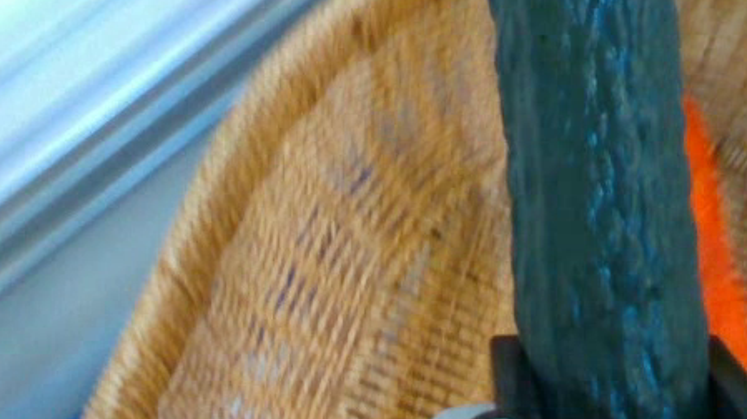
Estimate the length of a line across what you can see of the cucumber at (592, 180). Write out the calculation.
Actual size ≈ 2.8 cm
Endpoints: (509, 189), (688, 171)
Apparent size = √((688 - 509)² + (189 - 171)²) = 180 px
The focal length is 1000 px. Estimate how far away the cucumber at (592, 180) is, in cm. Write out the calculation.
Depth = focal length × actual size / apparent size = 1000 × 2.8 / 180 = 15.6 cm
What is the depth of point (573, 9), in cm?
15.0
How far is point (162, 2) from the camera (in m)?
0.437
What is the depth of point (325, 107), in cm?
32.2
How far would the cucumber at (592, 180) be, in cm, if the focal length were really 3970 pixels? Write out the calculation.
Depth = focal length × actual size / apparent size = 3970 × 2.8 / 180 = 61.8 cm
